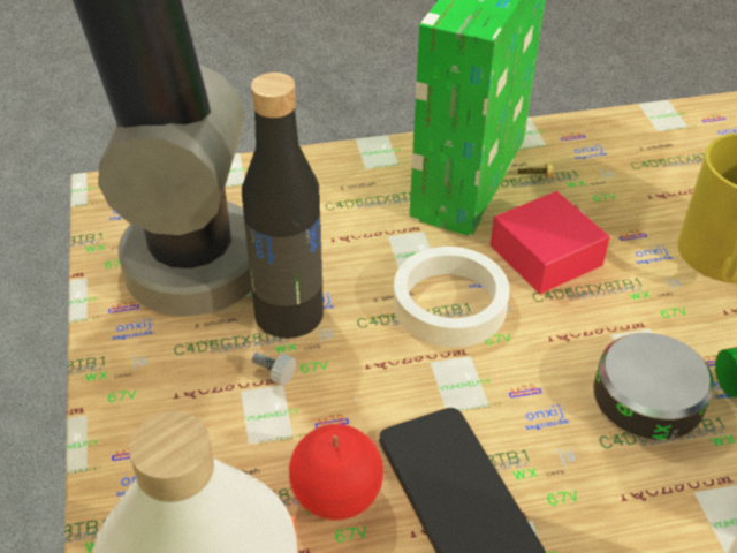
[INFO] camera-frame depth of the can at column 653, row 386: 73.1 cm
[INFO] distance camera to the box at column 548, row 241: 84.2 cm
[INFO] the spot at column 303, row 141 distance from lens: 247.2 cm
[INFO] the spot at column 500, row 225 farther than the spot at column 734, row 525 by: 17.3 cm
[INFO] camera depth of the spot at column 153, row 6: 65.6 cm
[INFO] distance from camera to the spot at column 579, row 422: 75.0 cm
